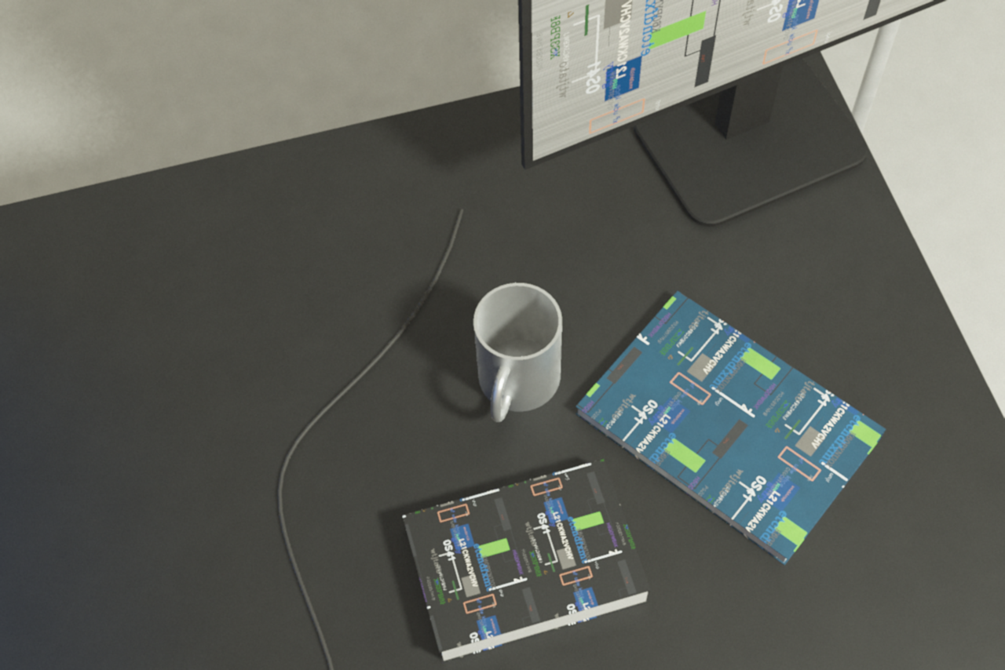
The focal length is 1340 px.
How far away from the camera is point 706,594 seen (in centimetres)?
124.5

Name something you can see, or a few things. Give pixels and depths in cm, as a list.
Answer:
- book (525,559): 122.8 cm

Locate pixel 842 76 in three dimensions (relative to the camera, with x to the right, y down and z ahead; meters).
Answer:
(0.624, -0.474, 2.465)

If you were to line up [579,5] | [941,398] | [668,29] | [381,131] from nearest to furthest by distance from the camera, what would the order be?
[579,5]
[668,29]
[941,398]
[381,131]

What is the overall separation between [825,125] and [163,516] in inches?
32.20

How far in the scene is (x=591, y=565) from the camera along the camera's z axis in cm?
122.4

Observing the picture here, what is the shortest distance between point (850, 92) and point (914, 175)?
0.670ft

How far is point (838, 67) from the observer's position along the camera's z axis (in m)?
2.475

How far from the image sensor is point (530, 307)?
1.312 meters

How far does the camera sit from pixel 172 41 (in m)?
2.545

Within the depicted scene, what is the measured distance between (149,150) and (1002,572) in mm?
1703

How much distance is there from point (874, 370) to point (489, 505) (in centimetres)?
41.7

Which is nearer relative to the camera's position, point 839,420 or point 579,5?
point 579,5

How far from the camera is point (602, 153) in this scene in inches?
58.59

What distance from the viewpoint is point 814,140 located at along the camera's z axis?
1477 millimetres

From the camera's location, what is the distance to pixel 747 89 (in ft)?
4.643

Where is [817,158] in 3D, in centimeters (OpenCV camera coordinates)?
(34.4, -19.3, 146.6)

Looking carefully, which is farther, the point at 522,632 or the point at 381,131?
the point at 381,131
